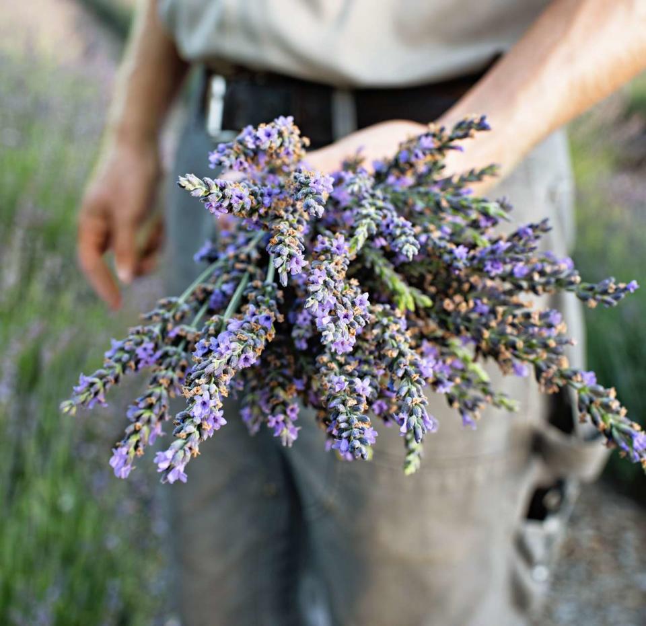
How far away from the viewer does the black leather belt sit? Tell me briefly.
Roughly 100 cm from the viewpoint.
Tell me the distance from the viewpoint to the point at column 204, row 405. Tell me briefly.
Around 62 cm.
So how far away from us is the point at column 577, row 64 in this picture? Tell me briefly.
Estimated at 86 cm.
